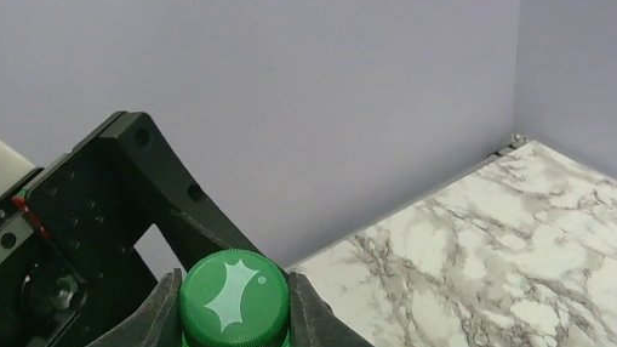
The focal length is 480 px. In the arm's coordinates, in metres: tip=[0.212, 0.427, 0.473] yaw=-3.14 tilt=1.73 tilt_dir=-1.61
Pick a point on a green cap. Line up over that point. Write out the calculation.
Green cap: at (232, 294)
Going straight down, the gripper lands: below the picture
Error right in the picture ~ 0.003 m
Error up in the picture ~ -0.018 m (measured parallel to the ground, though from here the point appears above the landing spot)
Picture right, in the arm's axes = (cos(yaw), sin(yaw)) = (cos(-3.14), sin(-3.14)) = (-1.000, -0.002)
Picture up, in the arm's axes = (-sin(yaw), cos(yaw)) = (0.002, -1.000)
Move = error right * picture right + error up * picture up = 0.003 * (-1.000, -0.002) + (-0.018) * (0.002, -1.000) = (-0.003, 0.018) m
Goal = tip + move = (0.212, 0.427) + (-0.003, 0.018) = (0.209, 0.445) m
Distance to move = sqrt((-0.003)**2 + 0.018**2) = 0.018 m
Lined up before moving (within 0.02 m)? 0.018 < 0.02, so yes
